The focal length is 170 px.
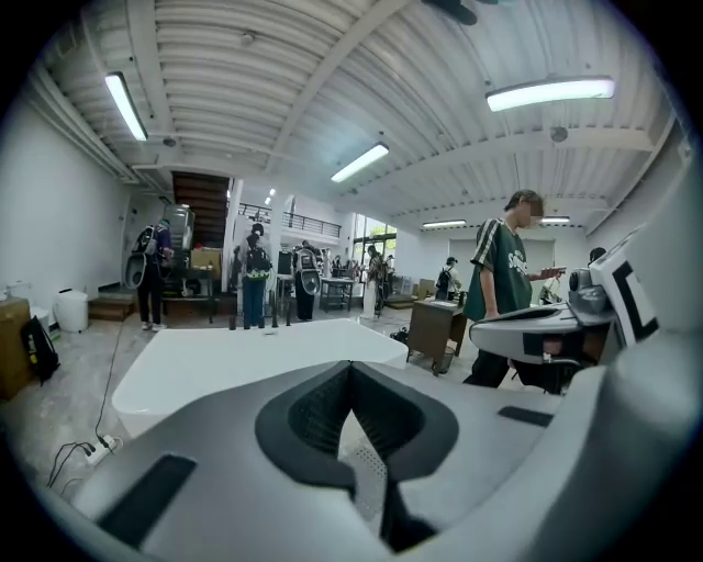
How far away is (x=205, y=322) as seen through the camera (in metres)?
2.091

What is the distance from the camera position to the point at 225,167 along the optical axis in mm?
2212

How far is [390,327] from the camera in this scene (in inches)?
123.92

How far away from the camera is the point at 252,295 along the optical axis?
2239 mm

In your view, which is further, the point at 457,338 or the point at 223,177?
the point at 223,177

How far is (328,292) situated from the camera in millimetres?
3834

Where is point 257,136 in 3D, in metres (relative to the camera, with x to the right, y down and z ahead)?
(-1.354, -2.097, 1.770)

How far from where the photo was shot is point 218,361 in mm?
604

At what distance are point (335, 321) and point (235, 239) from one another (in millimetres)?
2981

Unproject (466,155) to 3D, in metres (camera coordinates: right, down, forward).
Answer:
(1.655, -1.804, 1.761)

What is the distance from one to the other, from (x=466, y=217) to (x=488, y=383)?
13.516 feet

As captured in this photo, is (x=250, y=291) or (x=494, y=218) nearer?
(x=494, y=218)

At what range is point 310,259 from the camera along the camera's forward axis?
2854 millimetres

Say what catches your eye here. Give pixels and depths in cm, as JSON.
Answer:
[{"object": "tub", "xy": [243, 358], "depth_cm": 68.8}]

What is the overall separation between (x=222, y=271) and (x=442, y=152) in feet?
13.804

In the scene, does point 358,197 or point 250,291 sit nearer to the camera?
point 250,291

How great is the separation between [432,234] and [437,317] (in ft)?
14.171

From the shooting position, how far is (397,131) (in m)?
1.677
